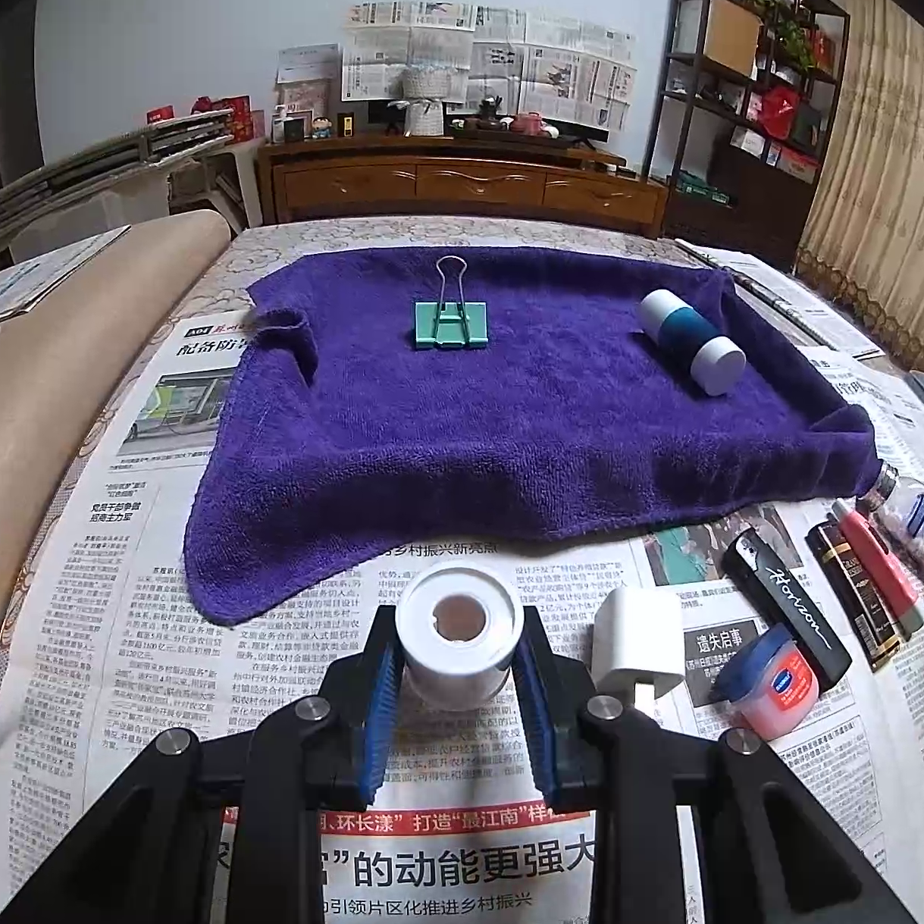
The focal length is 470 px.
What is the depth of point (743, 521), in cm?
19.1
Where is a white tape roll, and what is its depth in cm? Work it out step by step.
Pixel: (458, 619)
Opposite edges: (399, 636), (519, 636)
Size in the image = 519 - 399 = 120 px
Real size ≈ 2.6 cm
Depth = focal length · real size / size in the image = 470 · 2.6 / 120 = 10.2 cm
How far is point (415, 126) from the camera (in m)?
1.450
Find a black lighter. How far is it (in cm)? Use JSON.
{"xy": [792, 612], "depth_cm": 14.9}
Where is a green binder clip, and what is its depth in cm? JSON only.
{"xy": [449, 325], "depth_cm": 25.2}
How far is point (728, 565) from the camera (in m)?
0.175
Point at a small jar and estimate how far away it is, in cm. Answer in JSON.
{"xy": [770, 681], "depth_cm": 12.3}
